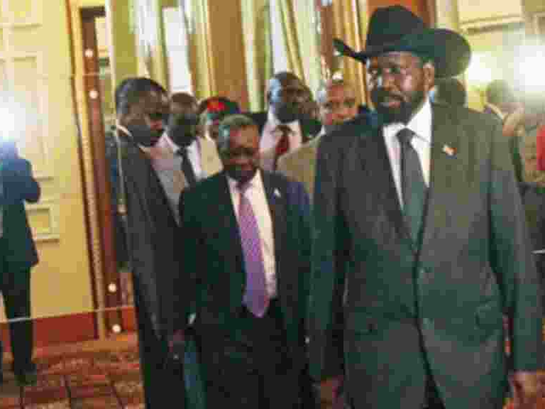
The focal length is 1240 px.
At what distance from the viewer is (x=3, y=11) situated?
17.7 ft

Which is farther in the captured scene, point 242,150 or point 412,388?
point 242,150

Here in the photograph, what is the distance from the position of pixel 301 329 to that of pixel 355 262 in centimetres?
127

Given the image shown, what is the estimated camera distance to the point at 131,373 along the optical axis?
524cm

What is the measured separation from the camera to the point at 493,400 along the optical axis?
3.13 m

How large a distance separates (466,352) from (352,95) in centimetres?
224

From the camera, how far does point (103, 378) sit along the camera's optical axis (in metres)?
5.28

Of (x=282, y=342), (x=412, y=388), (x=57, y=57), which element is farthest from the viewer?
(x=57, y=57)

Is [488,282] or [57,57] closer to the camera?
[488,282]

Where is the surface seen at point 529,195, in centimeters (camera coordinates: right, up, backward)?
(118, 4, -566)

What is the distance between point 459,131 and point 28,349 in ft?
7.96

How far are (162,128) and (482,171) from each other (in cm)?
204

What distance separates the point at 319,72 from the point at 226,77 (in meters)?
0.45

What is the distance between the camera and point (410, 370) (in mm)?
3080

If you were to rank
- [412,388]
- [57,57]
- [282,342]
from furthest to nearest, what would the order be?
[57,57], [282,342], [412,388]

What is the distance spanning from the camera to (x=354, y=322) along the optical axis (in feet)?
10.3

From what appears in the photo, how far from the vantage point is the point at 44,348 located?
16.3ft

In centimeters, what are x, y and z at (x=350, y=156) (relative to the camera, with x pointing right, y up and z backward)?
(20, 13, -324)

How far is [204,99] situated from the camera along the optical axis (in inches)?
217

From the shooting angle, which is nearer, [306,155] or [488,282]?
[488,282]

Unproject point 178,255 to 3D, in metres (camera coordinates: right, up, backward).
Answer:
(-0.35, -0.19, -4.65)

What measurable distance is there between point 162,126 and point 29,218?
63cm

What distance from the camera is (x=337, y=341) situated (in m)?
3.25
